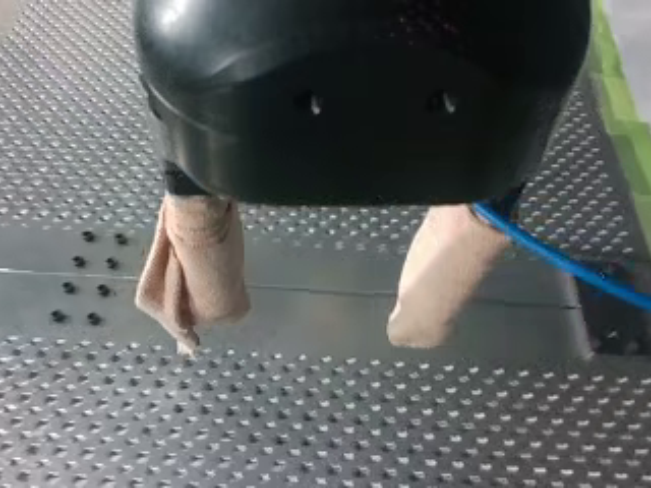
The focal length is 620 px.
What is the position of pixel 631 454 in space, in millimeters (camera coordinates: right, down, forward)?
(227, 157, 469)

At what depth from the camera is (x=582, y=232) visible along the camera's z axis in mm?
613

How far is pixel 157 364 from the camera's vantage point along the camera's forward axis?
19.30 inches

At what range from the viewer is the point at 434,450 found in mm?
461

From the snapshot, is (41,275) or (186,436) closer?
(186,436)

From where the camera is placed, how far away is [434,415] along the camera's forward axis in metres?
0.48

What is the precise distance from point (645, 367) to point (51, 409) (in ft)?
1.56

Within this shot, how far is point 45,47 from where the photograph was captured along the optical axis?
767 mm

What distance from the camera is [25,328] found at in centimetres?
50.4

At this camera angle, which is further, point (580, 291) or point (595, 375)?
point (580, 291)

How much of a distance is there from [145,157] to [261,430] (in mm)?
331

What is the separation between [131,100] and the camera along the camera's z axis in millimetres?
710

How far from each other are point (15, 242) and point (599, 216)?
56.2cm

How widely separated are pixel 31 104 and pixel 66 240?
8.69 inches

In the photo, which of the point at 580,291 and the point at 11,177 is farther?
the point at 11,177

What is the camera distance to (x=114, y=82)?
2.394ft

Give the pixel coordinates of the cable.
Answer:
(586,275)

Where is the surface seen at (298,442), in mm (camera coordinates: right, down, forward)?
(-20, 148, 457)
